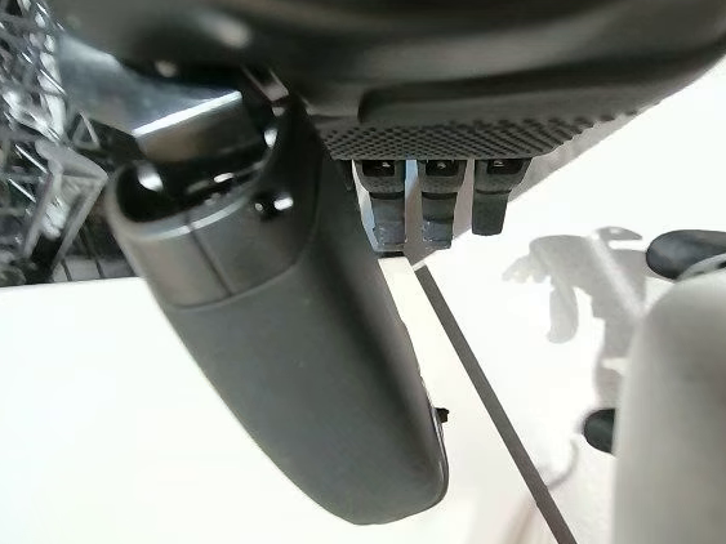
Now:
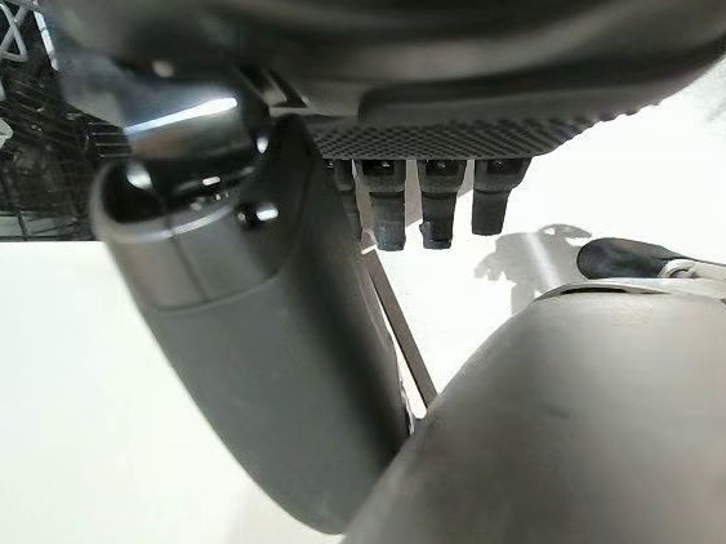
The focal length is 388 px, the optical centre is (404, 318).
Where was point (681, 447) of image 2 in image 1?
out of view
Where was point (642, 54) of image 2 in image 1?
on the gripper
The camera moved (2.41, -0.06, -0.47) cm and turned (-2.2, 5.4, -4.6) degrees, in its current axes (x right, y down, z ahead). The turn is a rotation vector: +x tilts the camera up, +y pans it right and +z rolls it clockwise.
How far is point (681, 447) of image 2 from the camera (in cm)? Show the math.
Same point in image 1: out of view, so can't triangulate
Depth ≈ 7.3 cm
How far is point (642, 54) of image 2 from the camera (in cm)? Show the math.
Same point in image 1: it moves with the camera, so can't triangulate
Depth ≈ 5.3 cm
